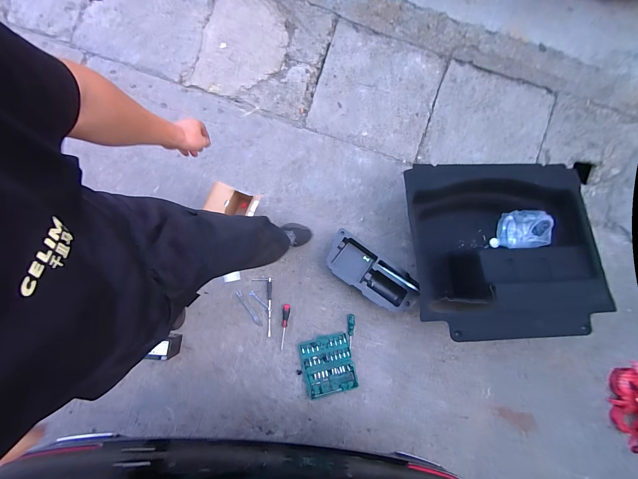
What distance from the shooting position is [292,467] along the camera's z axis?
0.788 meters

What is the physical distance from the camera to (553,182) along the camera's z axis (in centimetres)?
123.5

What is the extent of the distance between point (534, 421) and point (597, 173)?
128.0cm

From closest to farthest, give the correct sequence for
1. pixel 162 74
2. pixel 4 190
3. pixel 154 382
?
pixel 4 190
pixel 154 382
pixel 162 74

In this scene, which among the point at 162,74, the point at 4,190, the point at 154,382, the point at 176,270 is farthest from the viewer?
the point at 162,74

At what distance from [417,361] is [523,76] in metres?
1.565

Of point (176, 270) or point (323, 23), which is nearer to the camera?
point (176, 270)

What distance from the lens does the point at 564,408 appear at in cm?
126.8

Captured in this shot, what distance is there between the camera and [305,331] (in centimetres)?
130.5

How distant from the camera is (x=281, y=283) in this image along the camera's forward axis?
4.396ft

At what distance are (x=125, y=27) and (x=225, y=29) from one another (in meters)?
0.515

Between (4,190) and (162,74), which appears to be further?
(162,74)

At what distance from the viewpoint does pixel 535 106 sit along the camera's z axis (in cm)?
143.1

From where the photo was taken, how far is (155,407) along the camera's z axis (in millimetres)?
1200

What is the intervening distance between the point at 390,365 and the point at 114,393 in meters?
1.212

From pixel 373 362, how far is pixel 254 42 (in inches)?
68.63

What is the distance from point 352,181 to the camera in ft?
4.783

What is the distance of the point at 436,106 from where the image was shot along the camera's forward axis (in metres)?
1.504

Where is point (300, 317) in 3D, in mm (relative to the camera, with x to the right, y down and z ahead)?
(-87, 369, 1312)

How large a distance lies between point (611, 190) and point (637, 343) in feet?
2.475

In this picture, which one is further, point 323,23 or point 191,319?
point 323,23

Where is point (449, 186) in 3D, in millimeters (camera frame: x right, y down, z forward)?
(587, -237, 1246)

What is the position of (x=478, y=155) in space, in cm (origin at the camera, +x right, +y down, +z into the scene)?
(85.5, -44.9, 148.7)
